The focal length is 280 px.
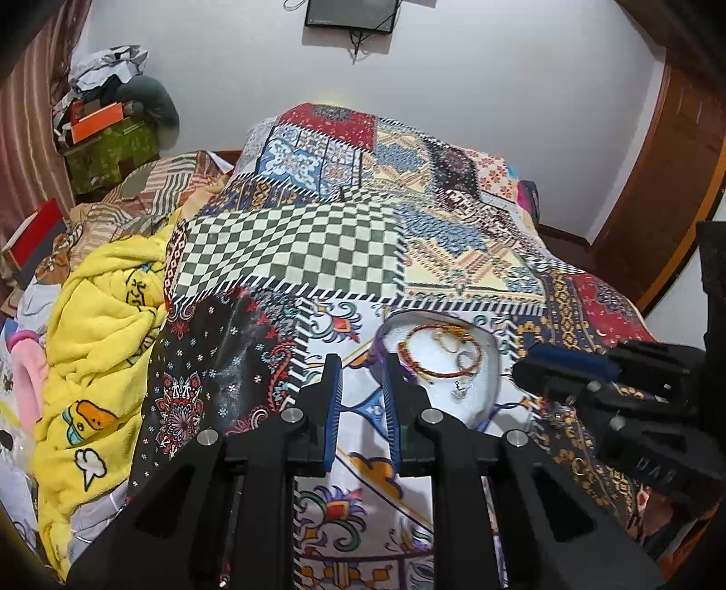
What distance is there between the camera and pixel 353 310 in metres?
0.24

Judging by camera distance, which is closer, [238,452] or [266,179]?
[238,452]

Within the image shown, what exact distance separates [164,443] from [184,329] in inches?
4.61

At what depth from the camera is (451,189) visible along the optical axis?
0.61 meters

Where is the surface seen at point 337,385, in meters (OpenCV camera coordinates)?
(-0.010, 0.034, 0.097)

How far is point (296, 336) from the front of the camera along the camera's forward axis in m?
0.21

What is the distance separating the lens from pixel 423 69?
1018 millimetres

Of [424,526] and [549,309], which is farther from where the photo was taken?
[549,309]

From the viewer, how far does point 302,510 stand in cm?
12.6

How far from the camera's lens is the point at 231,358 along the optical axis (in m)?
0.20

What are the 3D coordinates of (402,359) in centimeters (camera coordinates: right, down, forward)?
(2.7, 4.7, 19.1)

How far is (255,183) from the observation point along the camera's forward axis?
0.43 meters

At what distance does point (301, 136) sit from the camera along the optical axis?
53.3 centimetres

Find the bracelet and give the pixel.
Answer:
[438, 356]

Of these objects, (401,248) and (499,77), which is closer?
(401,248)

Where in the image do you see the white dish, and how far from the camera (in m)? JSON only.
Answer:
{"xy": [492, 363], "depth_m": 0.194}

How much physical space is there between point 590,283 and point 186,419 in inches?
20.91

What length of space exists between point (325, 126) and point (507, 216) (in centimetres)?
50.6

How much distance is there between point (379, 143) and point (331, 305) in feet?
1.82
